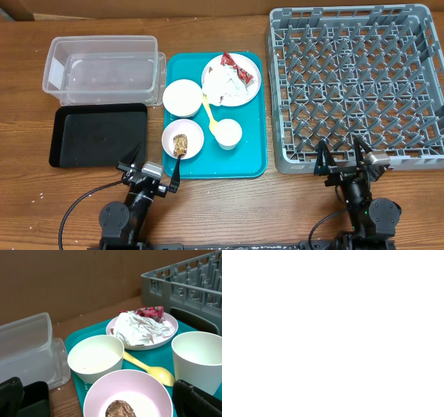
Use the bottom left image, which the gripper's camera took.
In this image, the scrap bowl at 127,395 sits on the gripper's right.
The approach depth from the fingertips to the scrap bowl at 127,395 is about 116 mm.
